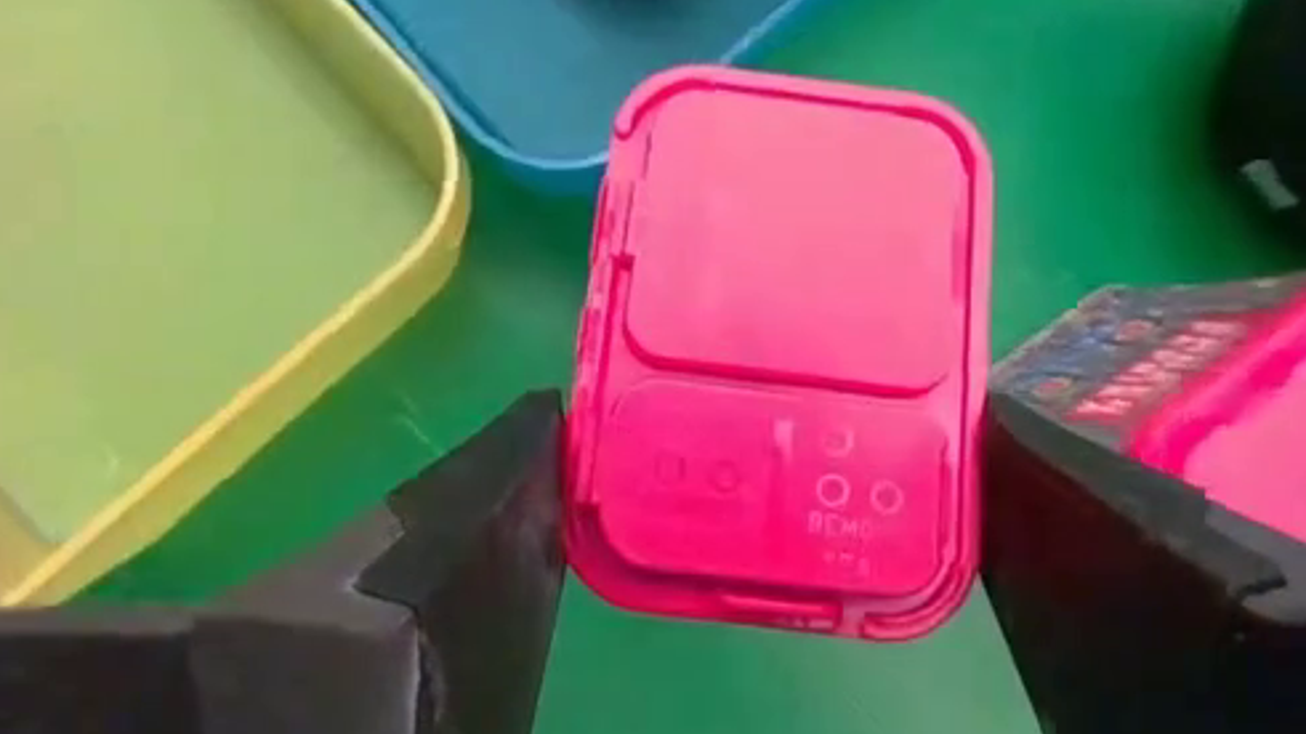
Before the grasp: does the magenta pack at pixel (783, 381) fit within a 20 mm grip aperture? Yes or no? no
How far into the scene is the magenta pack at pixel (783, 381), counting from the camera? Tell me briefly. Maybe 93 mm.
